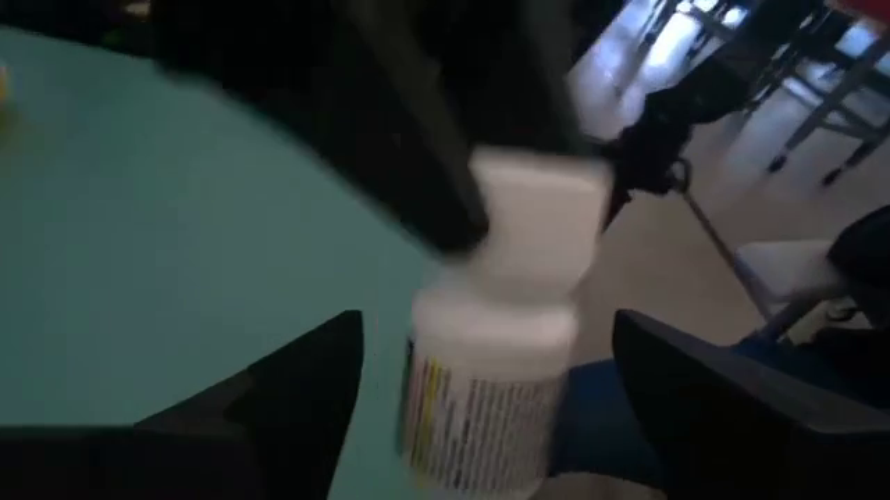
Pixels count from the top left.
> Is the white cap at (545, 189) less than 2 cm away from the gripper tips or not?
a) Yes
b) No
b
